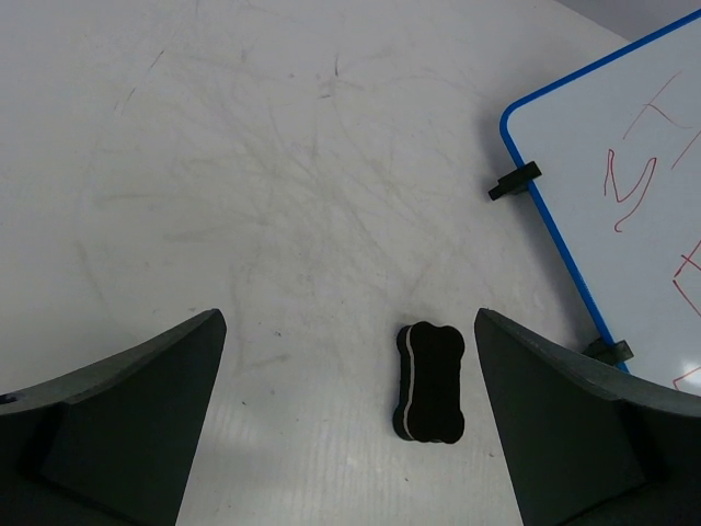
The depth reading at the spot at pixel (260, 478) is 226 millimetres.
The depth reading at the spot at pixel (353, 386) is 259 millimetres.
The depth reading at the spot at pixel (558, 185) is 328 millimetres.
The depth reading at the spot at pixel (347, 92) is 327 millimetres.
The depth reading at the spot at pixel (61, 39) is 260 millimetres.
